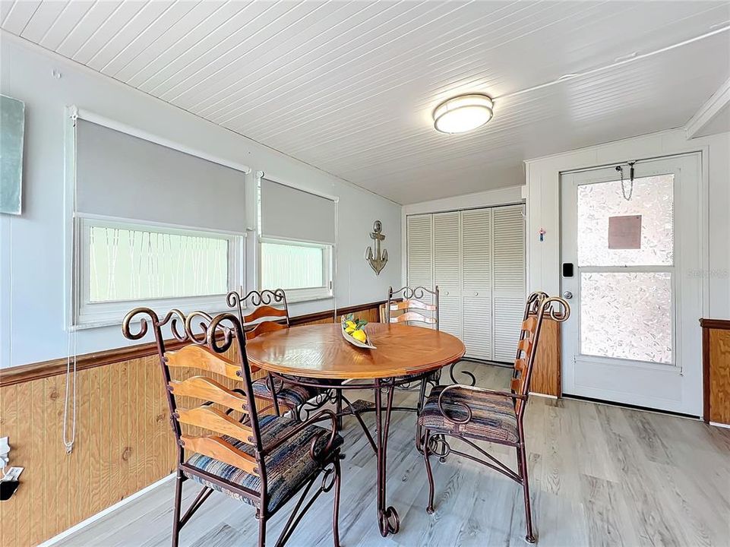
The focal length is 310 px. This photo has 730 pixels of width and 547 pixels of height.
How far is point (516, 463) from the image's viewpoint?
6.61 ft

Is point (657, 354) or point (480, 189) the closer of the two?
point (657, 354)

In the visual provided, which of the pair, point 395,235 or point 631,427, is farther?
point 395,235

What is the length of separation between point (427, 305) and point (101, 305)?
2228mm

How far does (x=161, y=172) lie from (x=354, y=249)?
2225 mm

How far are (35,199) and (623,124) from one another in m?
3.76

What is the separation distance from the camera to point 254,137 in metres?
2.50

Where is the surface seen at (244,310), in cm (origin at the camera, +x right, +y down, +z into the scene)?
(-96, 29, 248)

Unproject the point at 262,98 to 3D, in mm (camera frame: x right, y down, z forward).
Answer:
(-651, -1112, 1982)

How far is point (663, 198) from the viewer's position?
105 inches

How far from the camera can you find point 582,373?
296cm

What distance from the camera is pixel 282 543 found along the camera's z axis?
3.66 ft

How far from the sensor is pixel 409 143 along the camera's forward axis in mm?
2701

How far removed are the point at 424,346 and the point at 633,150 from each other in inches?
105

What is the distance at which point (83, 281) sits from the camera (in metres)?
1.65

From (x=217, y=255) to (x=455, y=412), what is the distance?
1.95 m

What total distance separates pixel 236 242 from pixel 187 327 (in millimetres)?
1583

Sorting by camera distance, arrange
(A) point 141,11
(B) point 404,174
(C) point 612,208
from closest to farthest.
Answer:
(A) point 141,11, (C) point 612,208, (B) point 404,174

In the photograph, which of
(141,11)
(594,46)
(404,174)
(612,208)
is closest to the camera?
(141,11)

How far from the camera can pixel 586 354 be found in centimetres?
295

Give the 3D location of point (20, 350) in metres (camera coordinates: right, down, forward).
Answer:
(-1.56, 0.35, 1.41)

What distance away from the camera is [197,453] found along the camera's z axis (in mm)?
1169

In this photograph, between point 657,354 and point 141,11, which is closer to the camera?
point 141,11
